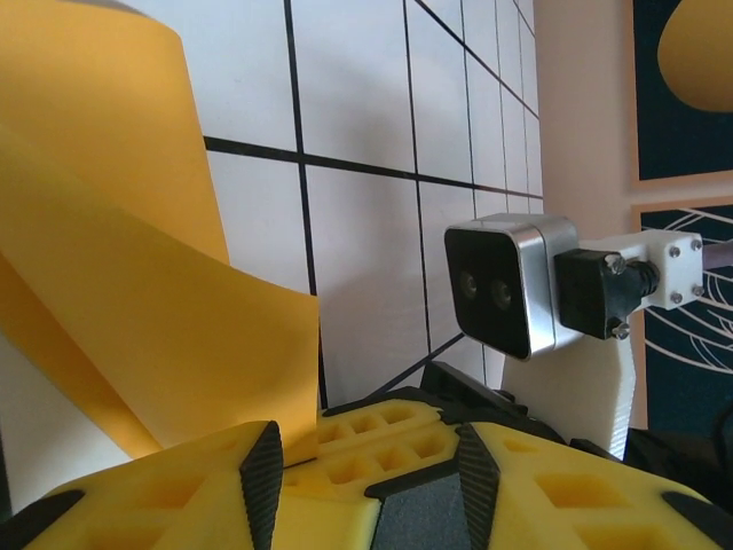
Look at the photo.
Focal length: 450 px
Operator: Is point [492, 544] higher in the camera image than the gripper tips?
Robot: No.
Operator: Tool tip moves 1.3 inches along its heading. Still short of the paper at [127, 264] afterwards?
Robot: no
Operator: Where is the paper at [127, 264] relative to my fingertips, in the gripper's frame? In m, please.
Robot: Move the gripper 0.050 meters to the left, 0.034 meters up and 0.014 meters forward.
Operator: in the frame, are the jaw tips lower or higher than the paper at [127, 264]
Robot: The jaw tips are lower in the frame.
